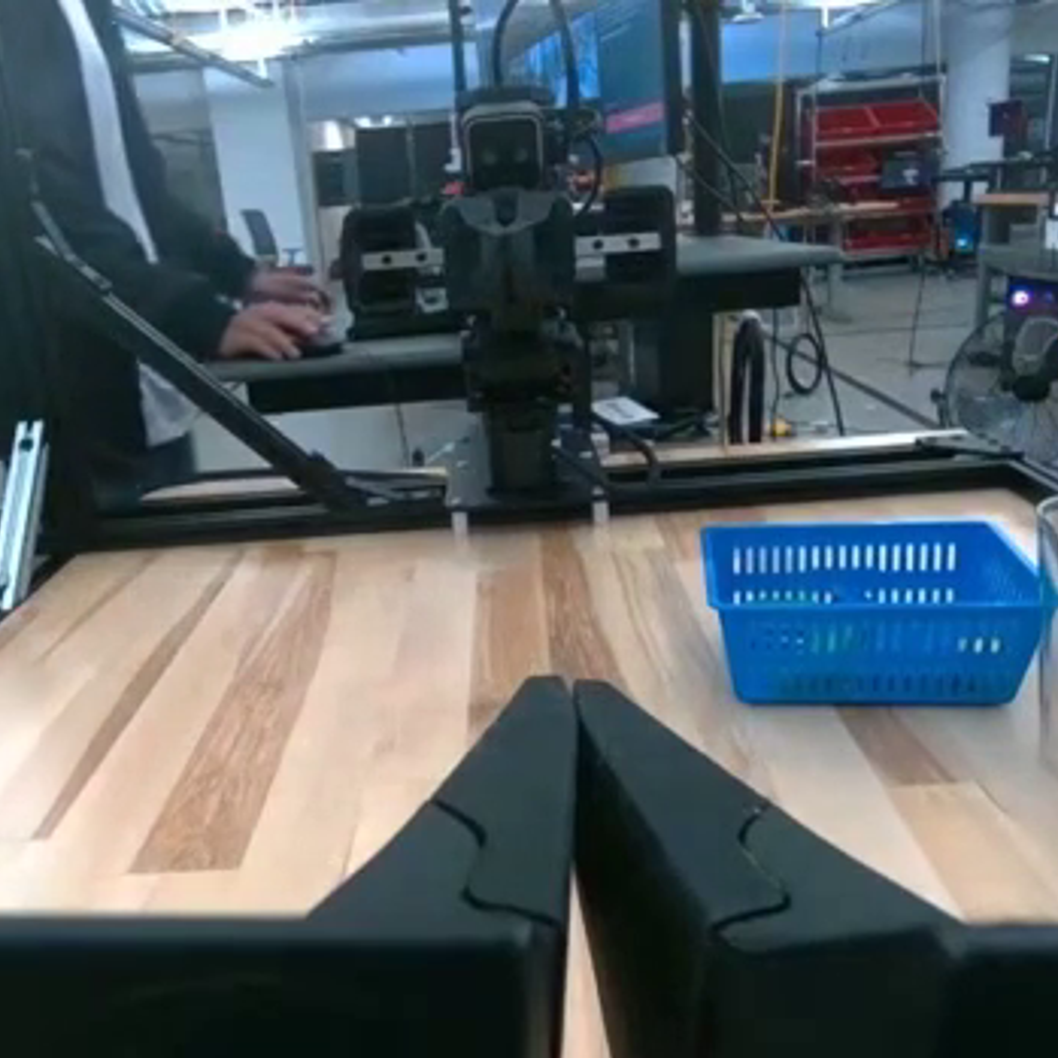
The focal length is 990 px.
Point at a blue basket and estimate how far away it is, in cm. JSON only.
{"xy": [877, 610], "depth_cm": 44.3}
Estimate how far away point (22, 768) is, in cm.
47.5
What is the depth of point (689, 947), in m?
0.06
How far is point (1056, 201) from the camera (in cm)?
374.8
